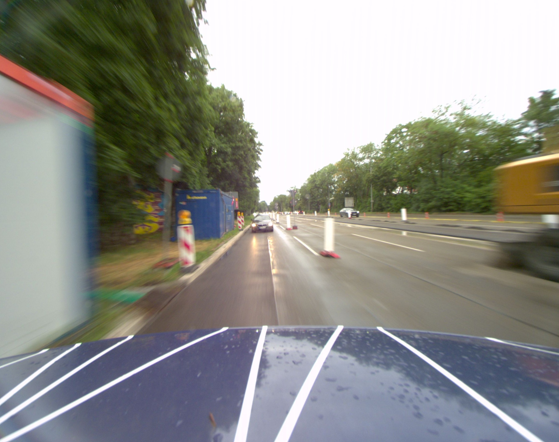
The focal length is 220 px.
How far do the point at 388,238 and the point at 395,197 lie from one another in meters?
41.1

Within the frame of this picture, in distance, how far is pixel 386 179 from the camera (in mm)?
43357

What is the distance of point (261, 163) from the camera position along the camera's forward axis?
4353 centimetres

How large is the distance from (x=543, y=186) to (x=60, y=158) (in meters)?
7.79

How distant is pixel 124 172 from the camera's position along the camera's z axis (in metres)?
5.87

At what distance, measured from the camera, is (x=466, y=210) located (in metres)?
28.8

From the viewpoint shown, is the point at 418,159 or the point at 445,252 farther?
the point at 418,159

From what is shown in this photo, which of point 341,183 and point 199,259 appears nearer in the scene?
point 199,259

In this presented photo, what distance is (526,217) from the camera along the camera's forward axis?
488cm

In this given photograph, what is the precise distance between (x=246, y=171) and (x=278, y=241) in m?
27.5

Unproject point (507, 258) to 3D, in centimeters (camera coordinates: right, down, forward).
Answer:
(506, 82, 537)

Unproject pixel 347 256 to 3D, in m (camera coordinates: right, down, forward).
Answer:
(2.35, 1.24, 8.06)

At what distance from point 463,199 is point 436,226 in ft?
57.0

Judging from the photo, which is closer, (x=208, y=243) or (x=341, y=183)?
(x=208, y=243)

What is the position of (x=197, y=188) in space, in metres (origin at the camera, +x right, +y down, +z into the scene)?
(-6.57, -2.61, 17.40)

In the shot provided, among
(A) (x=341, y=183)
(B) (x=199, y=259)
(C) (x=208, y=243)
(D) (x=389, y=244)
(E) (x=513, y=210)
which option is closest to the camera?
(E) (x=513, y=210)

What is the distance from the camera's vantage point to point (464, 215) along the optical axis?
27.5 m

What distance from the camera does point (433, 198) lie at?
1308 inches

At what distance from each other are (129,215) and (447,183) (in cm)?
3687

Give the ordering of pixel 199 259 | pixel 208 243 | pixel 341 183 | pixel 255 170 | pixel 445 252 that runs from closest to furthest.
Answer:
pixel 199 259 < pixel 445 252 < pixel 208 243 < pixel 255 170 < pixel 341 183

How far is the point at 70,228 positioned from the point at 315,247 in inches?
345

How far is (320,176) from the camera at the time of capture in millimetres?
69684

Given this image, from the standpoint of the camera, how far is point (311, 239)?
516 inches
